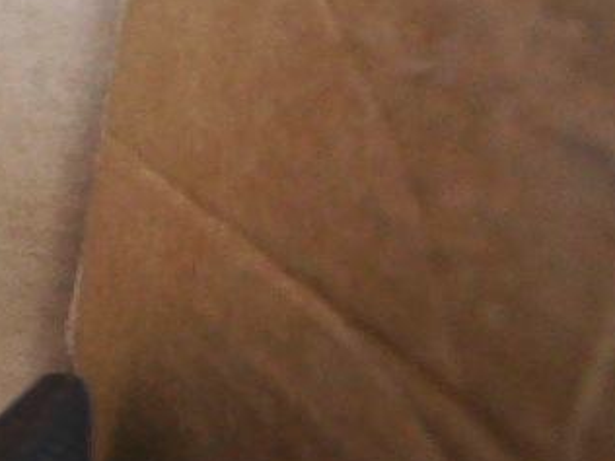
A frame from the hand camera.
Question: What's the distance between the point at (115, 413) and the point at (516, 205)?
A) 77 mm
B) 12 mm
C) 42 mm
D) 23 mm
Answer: A)

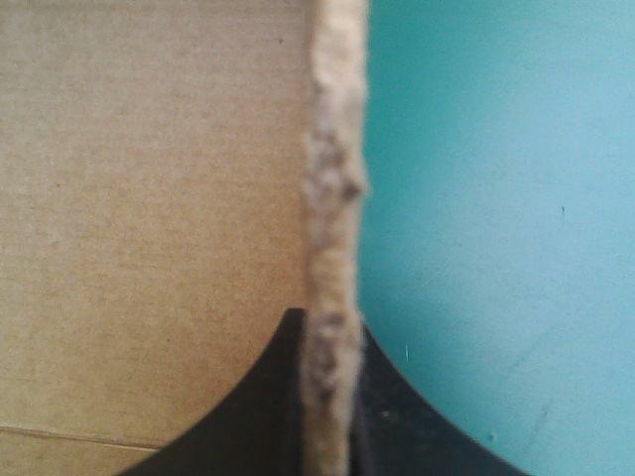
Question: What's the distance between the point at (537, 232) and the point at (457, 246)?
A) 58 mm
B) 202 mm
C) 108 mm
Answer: A)

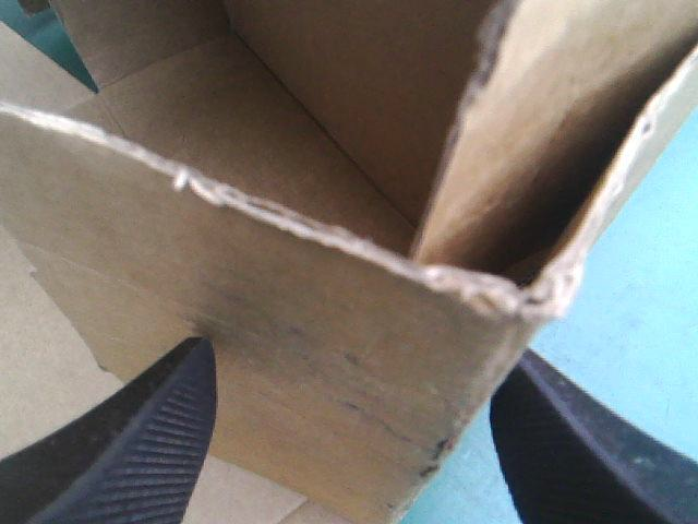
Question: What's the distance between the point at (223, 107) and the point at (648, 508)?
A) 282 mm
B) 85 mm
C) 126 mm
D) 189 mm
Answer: A)

